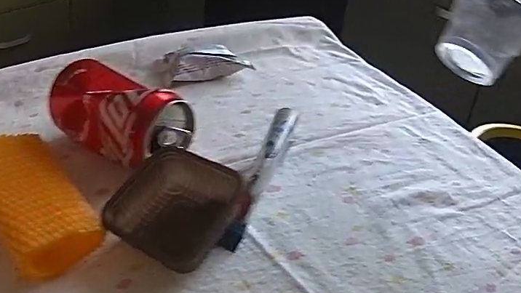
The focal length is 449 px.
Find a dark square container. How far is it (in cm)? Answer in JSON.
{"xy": [176, 220], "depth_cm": 25.5}
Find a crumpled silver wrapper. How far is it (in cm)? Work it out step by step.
Location: (200, 64)
Edges: (161, 69), (241, 59)
Size in pixels = √((241 − 161)² + (69 − 59)²) = 81 px
Real size ≈ 8.5 cm
Depth = focal length × real size / size in pixels = 449 × 8.5 / 81 = 47.1 cm
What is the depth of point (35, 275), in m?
0.225
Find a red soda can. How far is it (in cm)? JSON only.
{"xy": [118, 117], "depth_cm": 28.8}
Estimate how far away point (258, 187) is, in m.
0.293
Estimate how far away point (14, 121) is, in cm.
36.1
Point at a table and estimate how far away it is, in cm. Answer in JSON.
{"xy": [346, 288], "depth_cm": 25.8}
